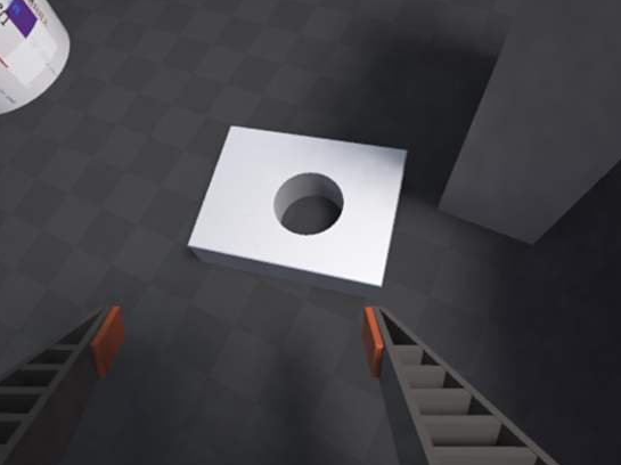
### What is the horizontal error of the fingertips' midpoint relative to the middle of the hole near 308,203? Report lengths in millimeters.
59

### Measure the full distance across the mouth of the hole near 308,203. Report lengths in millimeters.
28

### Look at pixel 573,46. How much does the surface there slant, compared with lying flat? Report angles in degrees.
90

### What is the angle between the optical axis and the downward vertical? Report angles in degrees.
24

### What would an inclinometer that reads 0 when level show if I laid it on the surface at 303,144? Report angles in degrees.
0

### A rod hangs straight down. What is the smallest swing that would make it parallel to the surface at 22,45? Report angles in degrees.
2

